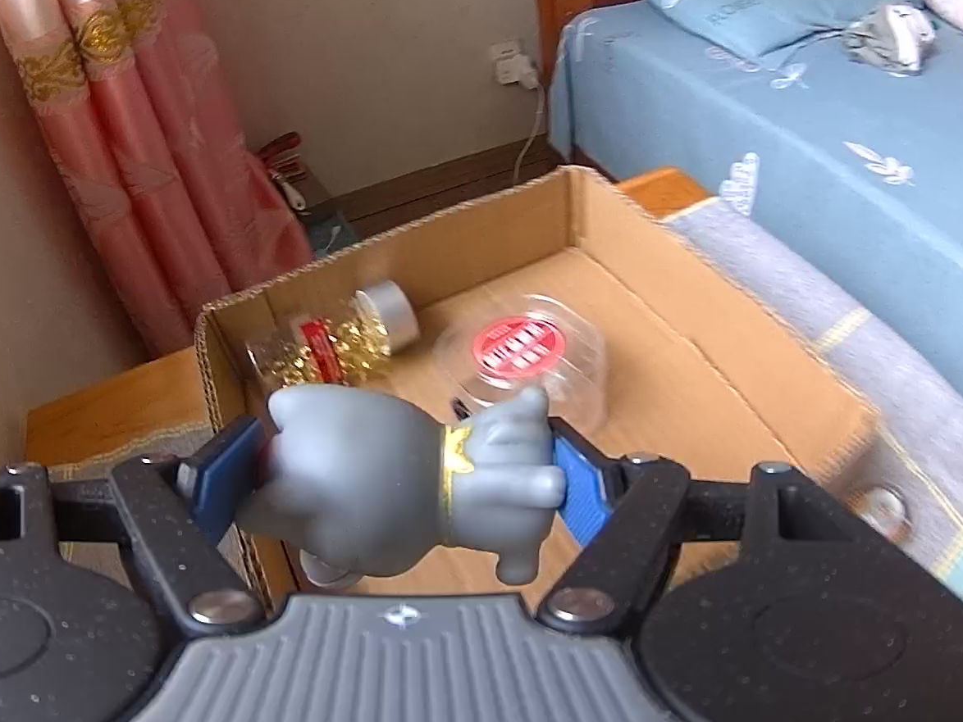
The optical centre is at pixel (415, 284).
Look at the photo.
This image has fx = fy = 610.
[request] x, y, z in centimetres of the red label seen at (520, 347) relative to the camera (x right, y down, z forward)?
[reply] 5.7, 3.1, 28.8
